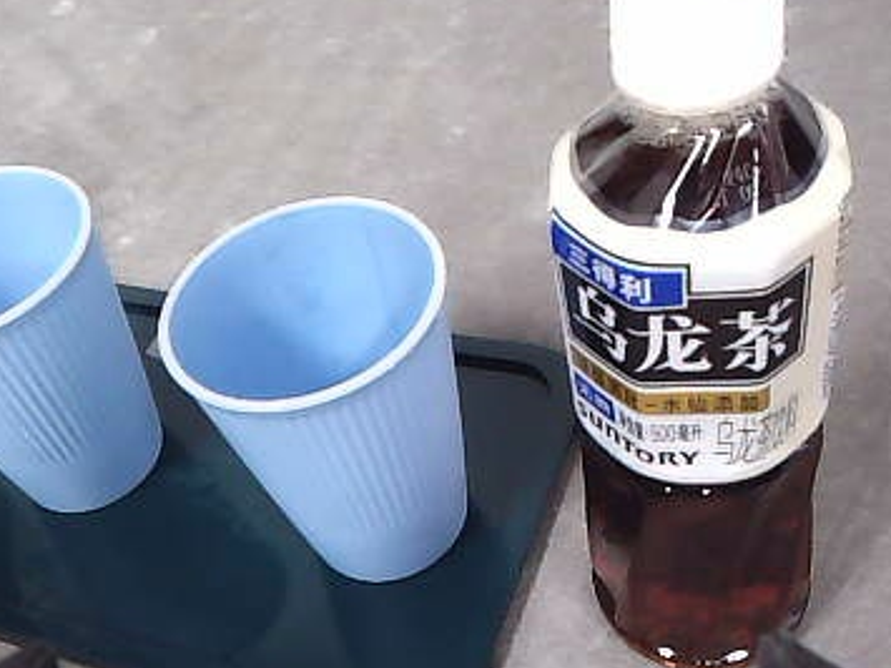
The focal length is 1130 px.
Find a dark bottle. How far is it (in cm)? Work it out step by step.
Location: (701, 192)
Edges: (561, 294), (837, 312)
Span in pixels = sqrt((837 - 561)**2 + (312 - 294)**2) = 277 px
Physical span ~ 5.7 cm
Distance from the camera = focal length * physical span / span in pixels = 1130 * 5.7 / 277 = 23.3 cm
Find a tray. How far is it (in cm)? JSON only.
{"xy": [181, 588], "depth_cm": 39.1}
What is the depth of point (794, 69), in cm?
51.1
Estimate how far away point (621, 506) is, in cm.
29.2
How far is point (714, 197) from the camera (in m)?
0.212
